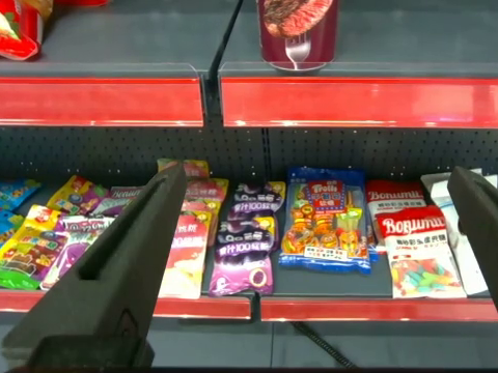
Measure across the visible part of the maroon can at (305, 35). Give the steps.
Actual size ≈ 6.1 cm
Endpoints: (260, 35), (335, 35)
Size in pixels = 335 - 260 = 75 px
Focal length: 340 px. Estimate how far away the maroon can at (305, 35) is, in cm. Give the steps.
Distance from the camera = focal length * actual size / size in pixels = 340 * 6.1 / 75 = 27.7 cm
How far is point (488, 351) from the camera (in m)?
0.93
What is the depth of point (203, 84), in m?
0.29
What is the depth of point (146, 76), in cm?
28.5
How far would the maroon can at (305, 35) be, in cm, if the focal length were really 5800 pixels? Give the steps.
Distance from the camera = focal length * actual size / size in pixels = 5800 * 6.1 / 75 = 471.7 cm
